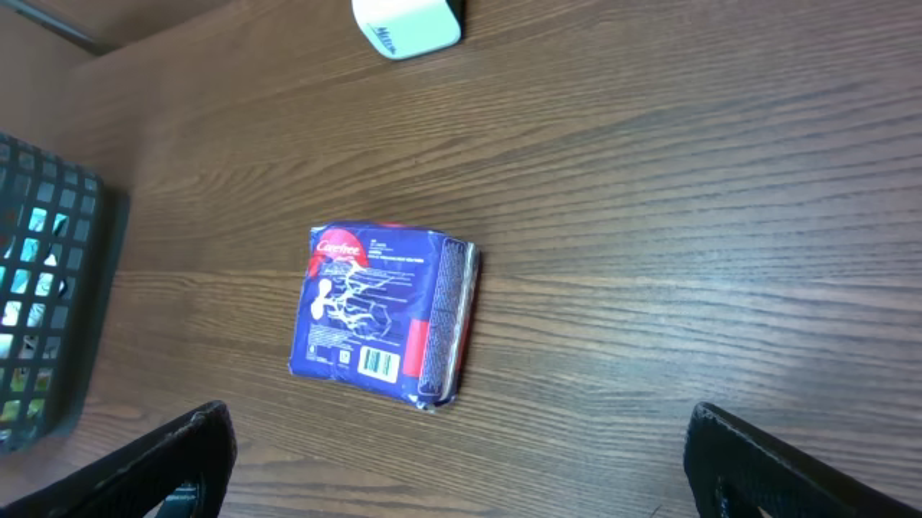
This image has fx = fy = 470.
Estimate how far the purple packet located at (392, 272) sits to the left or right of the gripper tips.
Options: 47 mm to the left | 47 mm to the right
47 mm to the left
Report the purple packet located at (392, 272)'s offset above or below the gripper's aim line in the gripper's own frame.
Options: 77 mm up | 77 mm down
77 mm down
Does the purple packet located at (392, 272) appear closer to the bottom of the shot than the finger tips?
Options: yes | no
no
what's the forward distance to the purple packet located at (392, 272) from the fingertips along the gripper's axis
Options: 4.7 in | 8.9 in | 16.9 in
8.9 in
